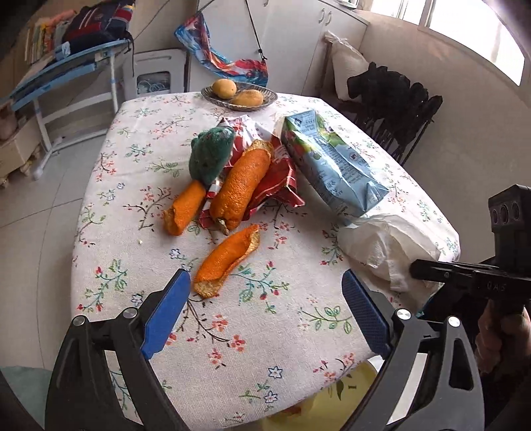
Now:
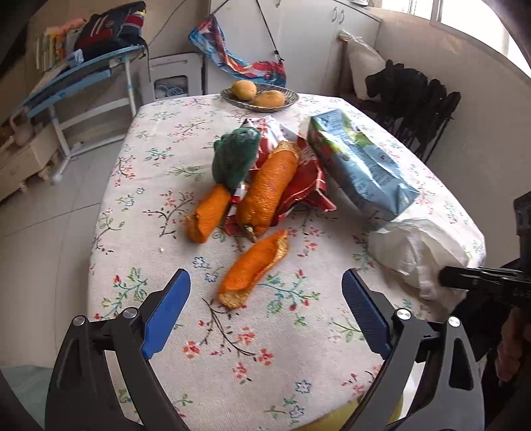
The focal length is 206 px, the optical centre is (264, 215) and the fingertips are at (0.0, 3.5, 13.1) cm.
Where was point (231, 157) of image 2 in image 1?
[206, 154]
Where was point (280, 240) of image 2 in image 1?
[252, 234]
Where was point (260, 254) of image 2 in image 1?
[232, 246]
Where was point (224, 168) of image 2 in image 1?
[200, 165]
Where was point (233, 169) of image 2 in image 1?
[208, 166]
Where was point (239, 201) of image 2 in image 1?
[213, 196]
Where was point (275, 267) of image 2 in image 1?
[246, 259]
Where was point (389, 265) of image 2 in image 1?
[358, 259]
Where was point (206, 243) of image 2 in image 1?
[182, 236]
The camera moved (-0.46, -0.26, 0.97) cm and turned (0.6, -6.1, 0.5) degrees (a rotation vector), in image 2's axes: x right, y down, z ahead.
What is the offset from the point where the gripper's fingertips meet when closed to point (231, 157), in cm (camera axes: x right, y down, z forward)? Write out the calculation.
Match in image 1: (206, 154)
Lens distortion: small
Without the rotation = (206, 154) rotated by (-0.6, 6.1, -0.5) degrees = (229, 158)
Shift in x = 229 - 231 = -2 px, too small to triangulate
Depth by eye ≈ 15.4 cm
Right of the camera ≈ -2.6 cm
Down from the camera ≈ -4.5 cm
Offset = (right, down, depth) - fingertips = (-2.6, -4.5, 15.4) - (0.0, 3.5, 13.1) = (-2.6, -8.0, 2.3) cm
Between the fingers? no
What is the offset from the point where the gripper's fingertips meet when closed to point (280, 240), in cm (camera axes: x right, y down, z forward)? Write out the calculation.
Match in image 1: (252, 234)
Lens distortion: small
Without the rotation = (252, 234) rotated by (-0.6, 6.1, -0.5) degrees = (274, 236)
Shift in x = 274 - 280 = -6 px, too small to triangulate
Depth by eye ≈ 13.9 cm
Right of the camera = (x - centre x) * depth / focal length = (280 - 264) * 13.9 / 206 = 1.1 cm
Down from the camera = (y - centre y) * depth / focal length = (240 - 215) * 13.9 / 206 = 1.7 cm
Offset = (right, down, depth) - fingertips = (1.1, 1.7, 13.9) - (0.0, 3.5, 13.1) = (1.1, -1.8, 0.8) cm
Between the fingers? maybe
